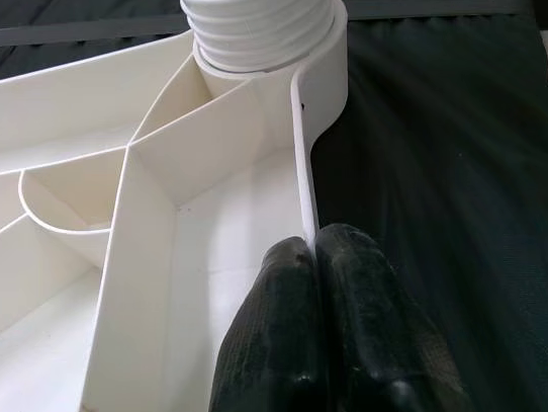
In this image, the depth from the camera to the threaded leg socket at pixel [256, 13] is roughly 5.5 inches.
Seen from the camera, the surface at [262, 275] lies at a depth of 2.9 inches.
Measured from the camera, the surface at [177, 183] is 6.8 inches away.
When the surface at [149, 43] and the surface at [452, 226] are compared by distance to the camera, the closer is the surface at [452, 226].
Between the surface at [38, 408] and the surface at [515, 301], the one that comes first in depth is the surface at [515, 301].
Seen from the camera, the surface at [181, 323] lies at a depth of 6.1 inches.
